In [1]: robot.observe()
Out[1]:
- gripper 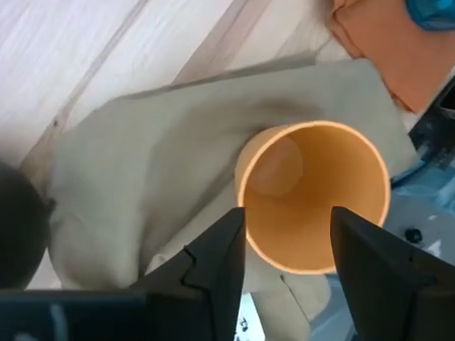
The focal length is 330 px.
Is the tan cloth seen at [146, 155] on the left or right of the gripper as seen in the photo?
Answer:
Left.
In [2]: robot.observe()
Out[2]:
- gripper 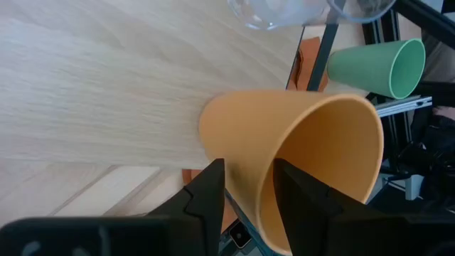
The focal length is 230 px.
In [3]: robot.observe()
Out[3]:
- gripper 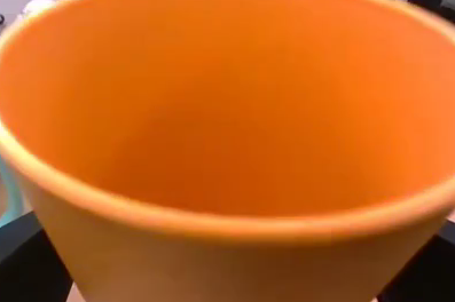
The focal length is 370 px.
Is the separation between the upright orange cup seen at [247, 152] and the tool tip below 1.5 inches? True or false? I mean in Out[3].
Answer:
True.
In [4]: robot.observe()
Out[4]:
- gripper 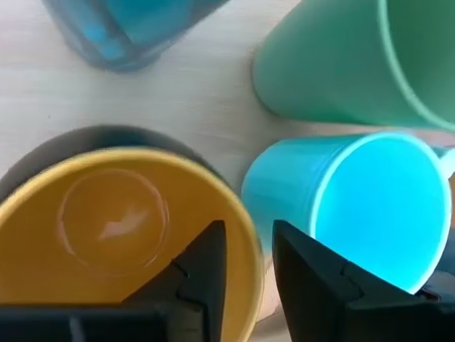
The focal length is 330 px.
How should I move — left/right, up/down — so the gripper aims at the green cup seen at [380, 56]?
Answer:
1.6 inches right, 2.2 inches up.
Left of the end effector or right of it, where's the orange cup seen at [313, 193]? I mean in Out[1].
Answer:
Right.
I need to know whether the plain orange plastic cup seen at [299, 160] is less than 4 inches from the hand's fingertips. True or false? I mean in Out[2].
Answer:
True.
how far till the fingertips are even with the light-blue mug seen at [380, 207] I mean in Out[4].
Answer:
About 3.3 inches.
